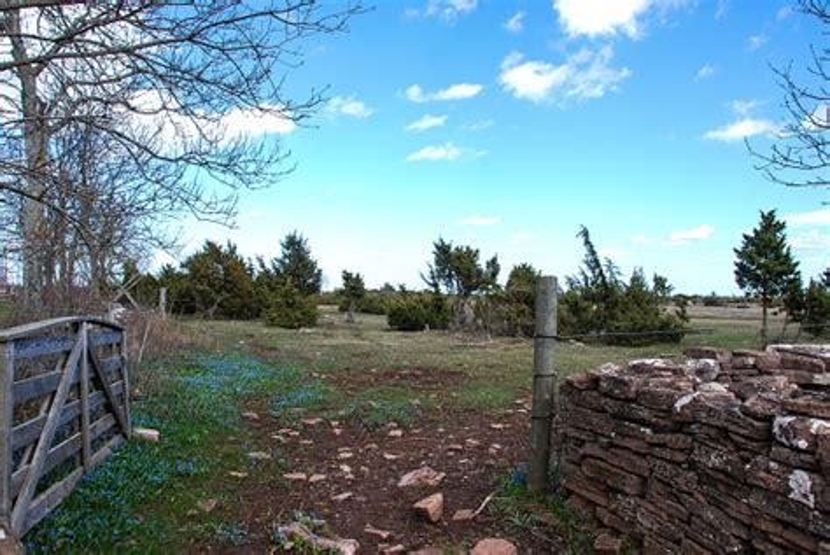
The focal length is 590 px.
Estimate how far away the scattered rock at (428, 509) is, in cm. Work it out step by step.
Endpoints: (412, 507), (443, 507)
Actual span: about 23.4 cm
Apparent span = 443 - 412 = 31 px
Depth = focal length * actual span / apparent span = 590 * 23.4 / 31 = 445.4 cm
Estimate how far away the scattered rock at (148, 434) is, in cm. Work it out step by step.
Endpoints: (132, 431), (160, 436)
Actual span: about 29.1 cm
Apparent span = sqrt((160 - 132)^2 + (436 - 431)^2) = 28 px
Depth = focal length * actual span / apparent span = 590 * 29.1 / 28 = 613.2 cm
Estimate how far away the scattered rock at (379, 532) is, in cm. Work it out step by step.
Endpoints: (364, 527), (390, 536)
Actual span: about 20.4 cm
Apparent span = sqrt((390 - 364)^2 + (536 - 527)^2) = 28 px
Depth = focal length * actual span / apparent span = 590 * 20.4 / 28 = 429.9 cm
